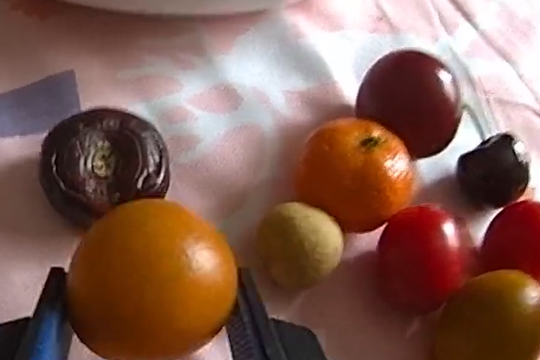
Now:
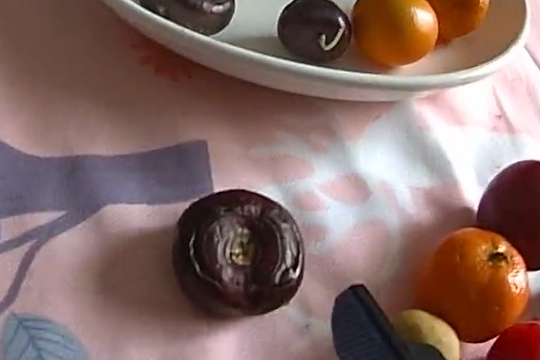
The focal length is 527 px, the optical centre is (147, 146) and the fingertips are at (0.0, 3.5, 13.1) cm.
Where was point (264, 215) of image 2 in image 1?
[123, 127]
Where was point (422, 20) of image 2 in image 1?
out of view
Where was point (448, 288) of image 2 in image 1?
[321, 178]
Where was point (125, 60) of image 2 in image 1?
out of view
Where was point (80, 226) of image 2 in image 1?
out of view
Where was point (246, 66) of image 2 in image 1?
out of view
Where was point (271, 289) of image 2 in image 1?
[135, 195]
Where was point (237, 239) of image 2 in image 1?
[98, 153]
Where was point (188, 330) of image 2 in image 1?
[62, 245]
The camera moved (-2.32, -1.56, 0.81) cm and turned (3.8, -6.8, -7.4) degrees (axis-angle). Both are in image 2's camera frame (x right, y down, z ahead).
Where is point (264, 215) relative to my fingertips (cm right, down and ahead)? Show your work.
Match in image 1: (123, 127)
Lens distortion: small
With the camera's turn undone = (123, 127) rotated by (-3.8, 6.8, 7.4) degrees = (186, 163)
Parallax in x = 186 - 264 = -78 px
Pixels from centre = 186 - 147 = 39 px
Depth = (focal length * move right - pixels from centre * move ahead) / parallax = (527 * (-2.32) - 39 * 0.81) / (-78) = (-1222.64 - 31.59) / (-78) = -1254.23 / (-78) = 16.1 cm
Right of the camera = (x - centre x) * depth / focal length = (264 - 147) * 16.1 / 527 = 3.6 cm
Down from the camera = (y - centre y) * depth / focal length = (215 - 146) * 16.1 / 527 = 2.1 cm
From the fingertips = (right, down, depth) - fingertips = (3.6, 2.1, 16.1) - (0.0, 3.5, 13.1) = (3.6, -1.4, 3.0) cm
If I closed now, would that point be between the fingertips? no
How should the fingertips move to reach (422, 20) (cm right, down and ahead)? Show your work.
Match in image 1: out of view, so can't triangulate
Estimated depth: about 19.6 cm
Right of the camera: about 11.6 cm
Down from the camera: about -5.3 cm
From the fingertips = (right, down, depth) - fingertips = (11.6, -5.3, 19.6) - (0.0, 3.5, 13.1) = (11.6, -8.8, 6.5) cm
If I closed now, would that point be between the fingertips? no
